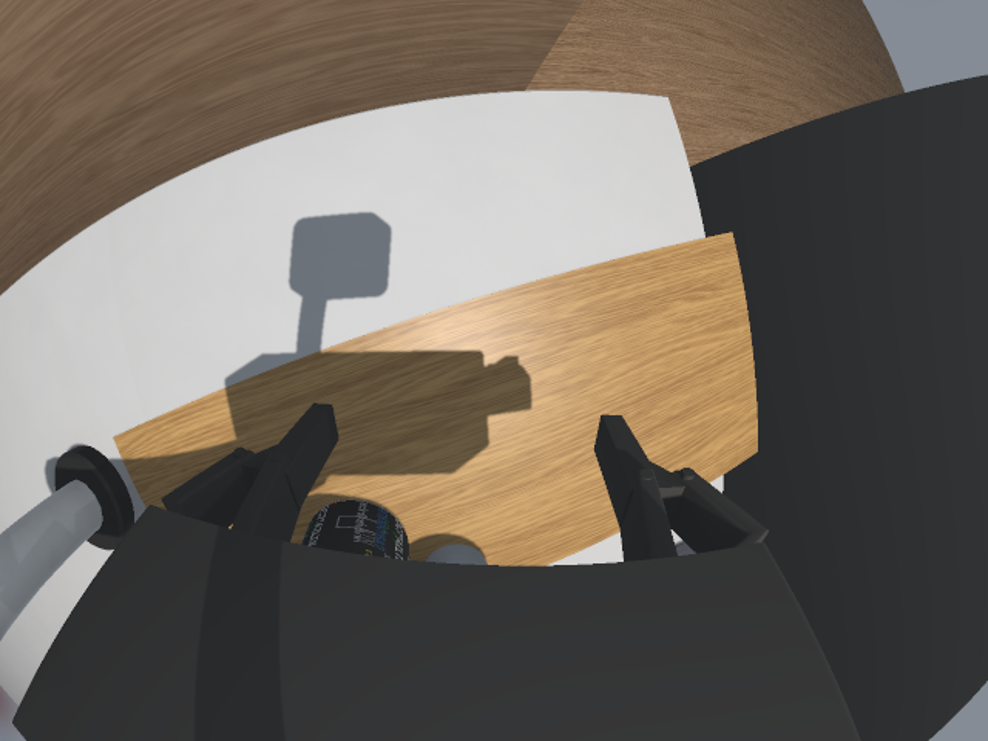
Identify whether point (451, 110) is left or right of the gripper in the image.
To line up with point (451, 110), the gripper must shift left.
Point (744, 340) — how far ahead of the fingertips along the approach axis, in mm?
Along the gripper's pointing direction, point (744, 340) lies ahead of the fingertips by 154 millimetres.
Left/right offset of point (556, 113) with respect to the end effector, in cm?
Taken left-right from the claw, point (556, 113) is located 5.4 centimetres to the right.
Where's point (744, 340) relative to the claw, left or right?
The side of the gripper that point (744, 340) is on is the right.
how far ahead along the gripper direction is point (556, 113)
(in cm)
The remaining forward travel before the fingers are even with point (556, 113) is 16.2 centimetres.
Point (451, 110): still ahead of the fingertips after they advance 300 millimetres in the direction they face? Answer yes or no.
no
